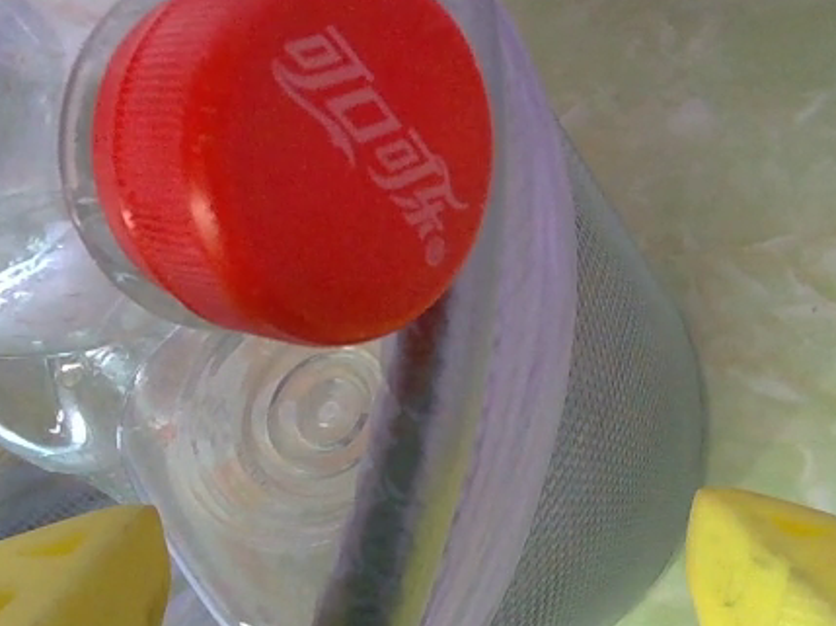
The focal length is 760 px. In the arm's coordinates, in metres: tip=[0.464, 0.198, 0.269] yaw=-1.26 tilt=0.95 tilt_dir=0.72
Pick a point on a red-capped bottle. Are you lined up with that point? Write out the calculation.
Red-capped bottle: at (293, 149)
Where the gripper would land if lowered straight down: (745, 548)
Error right in the picture ≈ 0.019 m, ignoring height (the point only appears left of the landing spot because of the viewpoint)
Error up in the picture ≈ 0.023 m
Picture right, in the arm's axes = (cos(yaw), sin(yaw)) = (cos(-1.26), sin(-1.26)) = (0.306, -0.952)
Picture up, in the arm's axes = (-sin(yaw), cos(yaw)) = (0.952, 0.306)
Move = error right × picture right + error up × picture up = 0.019 × (0.306, -0.952) + 0.023 × (0.952, 0.306) = (0.028, -0.011) m
Target = tip + move = (0.464, 0.198) + (0.028, -0.011) = (0.492, 0.187) m
Length of the move = √(0.028² + (-0.011)²) = 0.030 m
Lined up (within 0.02 m)? 0.030 ≥ 0.02, so no
